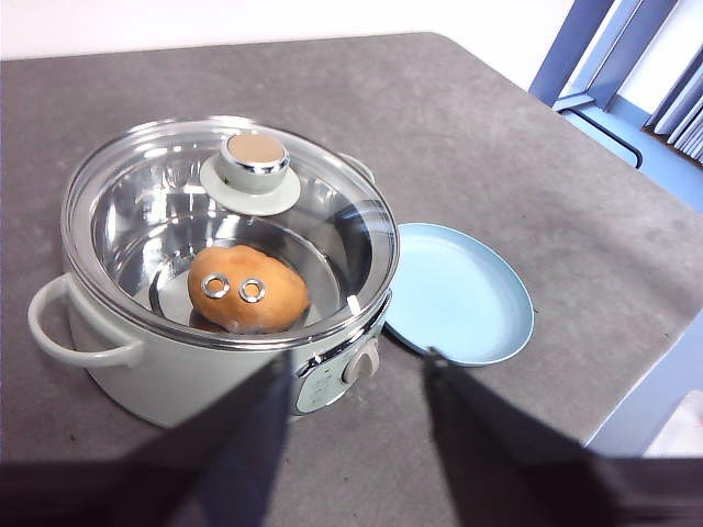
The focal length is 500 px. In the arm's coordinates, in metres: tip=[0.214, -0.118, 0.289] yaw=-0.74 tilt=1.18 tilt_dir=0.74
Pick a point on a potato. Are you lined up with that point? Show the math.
Potato: at (245, 290)
Spot straight below the gripper: below the picture
Offset right in the picture ≈ -0.043 m
Offset up in the picture ≈ 0.136 m
Picture right, in the arm's axes = (cos(yaw), sin(yaw)) = (cos(-0.74), sin(-0.74)) = (0.738, -0.674)
Picture up, in the arm's axes = (-sin(yaw), cos(yaw)) = (0.674, 0.738)
Move = offset right · picture right + offset up · picture up = -0.043 · (0.738, -0.674) + 0.136 · (0.674, 0.738) = (0.060, 0.129) m
Goal = tip + move = (0.214, -0.118) + (0.060, 0.129) = (0.274, 0.011) m
Distance to move = √(0.060² + 0.129²) = 0.142 m
Lined up (within 0.02 m)? 0.142 ≥ 0.02, so no
